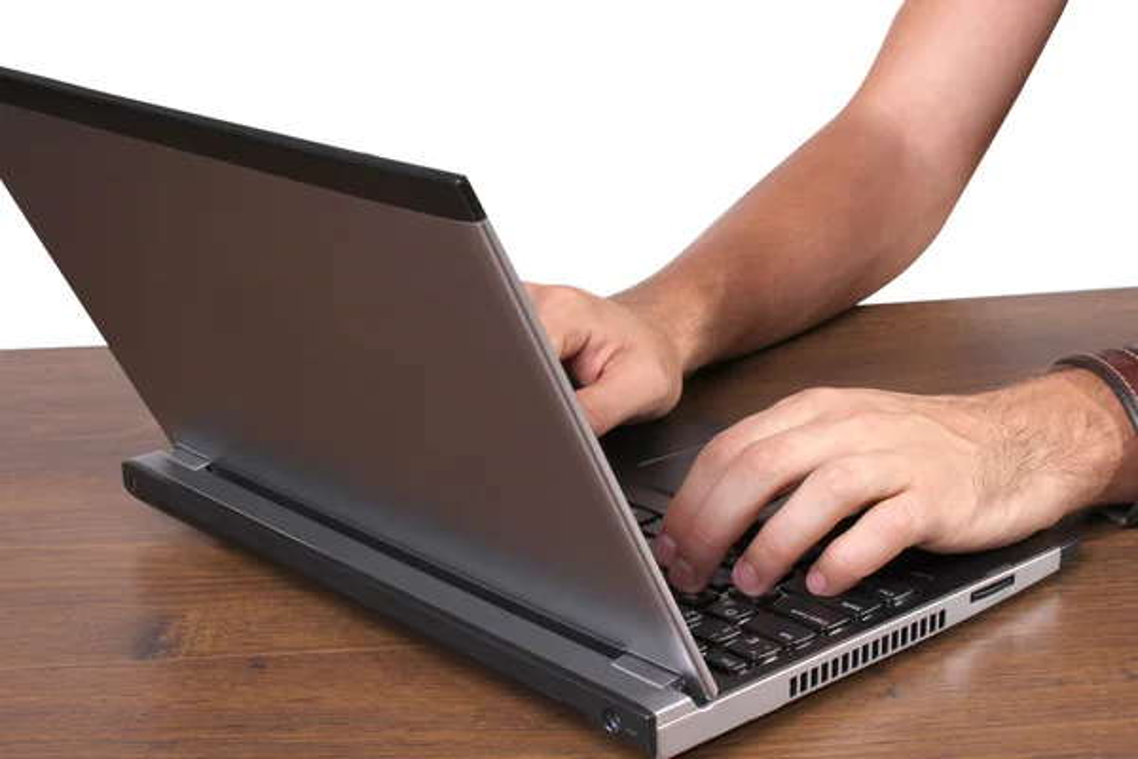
**Which is closest to the camera between the point at (742, 279) and the laptop vent at (865, 653)?**
the laptop vent at (865, 653)

**Which is closest to the camera between the laptop keyboard at (780, 611) and the point at (188, 444)?**
the laptop keyboard at (780, 611)

**Next, the distance between the laptop keyboard at (780, 611) and the laptop vent at (865, 653). [centimetres]**
3.9 centimetres

**What is the depth value of the point at (281, 623) in centimetres?**
106.3 centimetres

